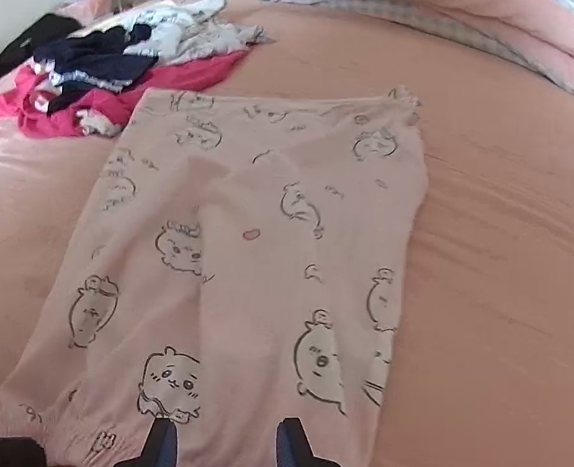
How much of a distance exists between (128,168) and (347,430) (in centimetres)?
23.6

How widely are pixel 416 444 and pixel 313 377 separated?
5.7 cm

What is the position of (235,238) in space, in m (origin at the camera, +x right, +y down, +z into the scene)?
(-0.029, 0.003, 0.220)

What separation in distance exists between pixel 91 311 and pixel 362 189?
186 mm

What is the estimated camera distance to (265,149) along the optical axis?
0.966 feet

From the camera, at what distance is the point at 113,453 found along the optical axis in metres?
0.128

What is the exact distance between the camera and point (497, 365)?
17.0 cm

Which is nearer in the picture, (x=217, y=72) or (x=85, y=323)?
(x=85, y=323)

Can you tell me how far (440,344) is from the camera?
0.178m

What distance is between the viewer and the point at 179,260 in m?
0.207

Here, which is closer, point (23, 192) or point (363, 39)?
point (23, 192)

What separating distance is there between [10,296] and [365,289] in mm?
222

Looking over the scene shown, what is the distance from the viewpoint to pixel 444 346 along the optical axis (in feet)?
0.579

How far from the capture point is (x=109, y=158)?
289 mm

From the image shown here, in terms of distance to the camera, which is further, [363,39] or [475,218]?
[363,39]

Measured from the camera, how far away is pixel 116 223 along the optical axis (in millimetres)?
219

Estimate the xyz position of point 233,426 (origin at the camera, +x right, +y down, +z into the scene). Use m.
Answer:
(-0.021, 0.078, 0.140)

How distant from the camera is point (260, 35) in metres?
0.539

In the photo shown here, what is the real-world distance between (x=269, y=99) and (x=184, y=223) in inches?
7.26

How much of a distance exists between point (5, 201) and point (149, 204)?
178mm

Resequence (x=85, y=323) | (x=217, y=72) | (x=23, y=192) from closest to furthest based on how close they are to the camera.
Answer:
1. (x=85, y=323)
2. (x=23, y=192)
3. (x=217, y=72)

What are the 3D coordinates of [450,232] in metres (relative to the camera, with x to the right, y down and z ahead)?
(0.106, -0.005, 0.235)

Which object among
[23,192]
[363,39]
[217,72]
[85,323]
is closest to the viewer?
[85,323]
